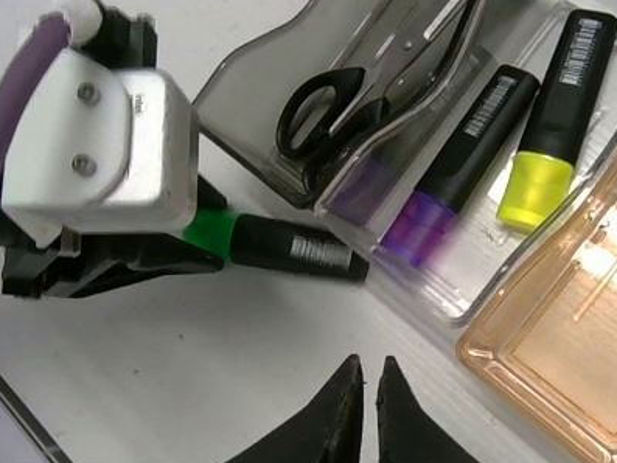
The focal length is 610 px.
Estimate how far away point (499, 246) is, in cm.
29.1
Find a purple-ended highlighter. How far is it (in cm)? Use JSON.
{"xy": [477, 139], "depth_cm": 27.9}
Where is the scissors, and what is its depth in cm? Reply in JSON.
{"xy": [359, 106], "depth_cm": 29.9}
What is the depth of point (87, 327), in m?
0.357
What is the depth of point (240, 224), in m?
0.317
